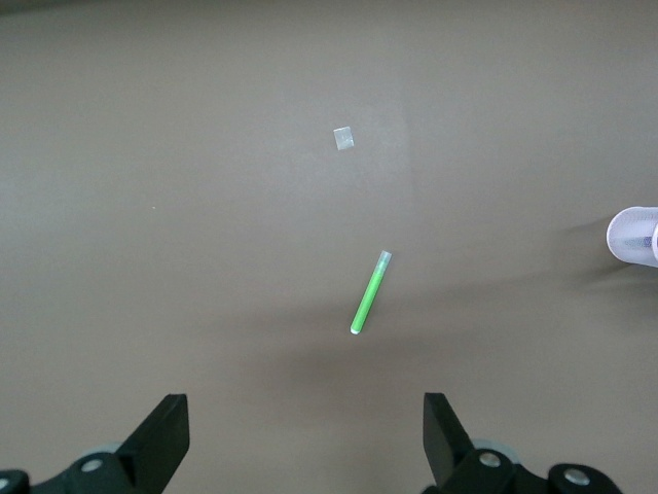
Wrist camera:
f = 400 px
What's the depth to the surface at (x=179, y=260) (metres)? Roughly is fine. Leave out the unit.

0.61

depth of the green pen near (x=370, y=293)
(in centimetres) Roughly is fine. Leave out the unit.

59

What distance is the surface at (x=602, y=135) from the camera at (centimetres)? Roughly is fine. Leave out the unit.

56

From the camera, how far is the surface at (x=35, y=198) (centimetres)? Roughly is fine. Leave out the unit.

61

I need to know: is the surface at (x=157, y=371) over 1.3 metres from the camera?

No

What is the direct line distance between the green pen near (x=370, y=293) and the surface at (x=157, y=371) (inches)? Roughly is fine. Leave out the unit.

14

